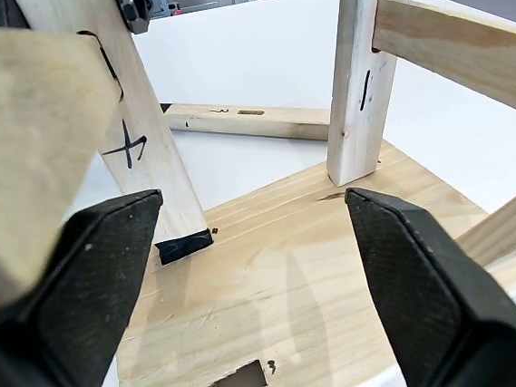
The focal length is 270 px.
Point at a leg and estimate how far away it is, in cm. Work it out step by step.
Position in the image: (364, 72)
Edges: (335, 62), (394, 71)
Size in the image = √((394 - 335)² + (71 - 62)²) = 60 px
True size ≈ 3.8 cm
Depth = focal length · true size / size in the image = 270 · 3.8 / 60 = 17.1 cm
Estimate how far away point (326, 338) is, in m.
0.14
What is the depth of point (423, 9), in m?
0.14
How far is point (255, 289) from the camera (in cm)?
16.4
